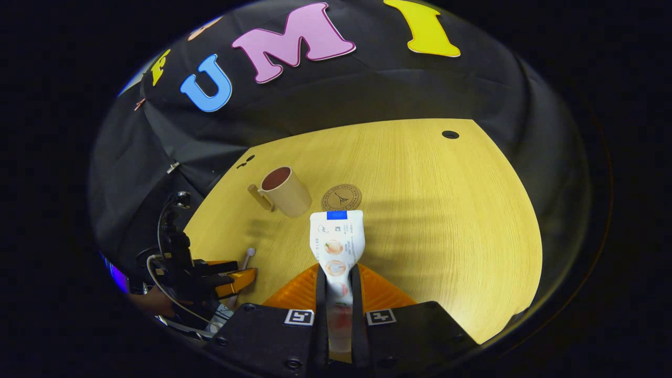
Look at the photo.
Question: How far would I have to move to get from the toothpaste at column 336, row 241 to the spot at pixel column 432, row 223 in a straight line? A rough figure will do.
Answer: 21 centimetres

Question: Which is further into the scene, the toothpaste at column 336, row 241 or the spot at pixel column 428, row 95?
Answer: the spot at pixel column 428, row 95

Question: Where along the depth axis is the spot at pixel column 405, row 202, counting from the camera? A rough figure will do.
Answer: 31 centimetres

